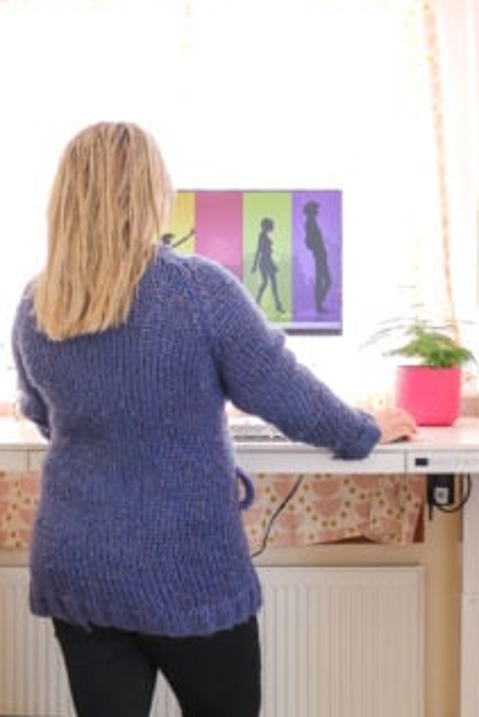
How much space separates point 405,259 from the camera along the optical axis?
3064mm

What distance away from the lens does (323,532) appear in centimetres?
307

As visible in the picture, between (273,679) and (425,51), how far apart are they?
1.49 m

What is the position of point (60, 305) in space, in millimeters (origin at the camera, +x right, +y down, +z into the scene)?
(-286, -85, 2092)

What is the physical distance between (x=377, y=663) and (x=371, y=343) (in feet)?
2.42

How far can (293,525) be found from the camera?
3062mm

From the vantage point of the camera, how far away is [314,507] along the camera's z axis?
3.06 m

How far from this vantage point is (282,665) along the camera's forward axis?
3047 millimetres

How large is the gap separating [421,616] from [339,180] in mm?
1025

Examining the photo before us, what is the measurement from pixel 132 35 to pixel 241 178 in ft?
1.38

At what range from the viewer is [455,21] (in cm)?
306

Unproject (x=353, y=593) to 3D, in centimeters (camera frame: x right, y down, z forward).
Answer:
(26, 54, 303)

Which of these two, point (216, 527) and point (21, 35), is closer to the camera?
point (216, 527)

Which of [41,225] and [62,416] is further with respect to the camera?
[41,225]

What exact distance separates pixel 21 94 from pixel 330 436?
1257 mm

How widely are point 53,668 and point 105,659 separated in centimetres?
89

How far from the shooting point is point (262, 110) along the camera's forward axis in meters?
3.07

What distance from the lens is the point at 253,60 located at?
121 inches

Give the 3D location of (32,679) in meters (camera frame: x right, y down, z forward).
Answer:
(-0.48, 0.74, 3.03)

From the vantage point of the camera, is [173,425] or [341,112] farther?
[341,112]

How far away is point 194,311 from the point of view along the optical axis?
6.86 feet
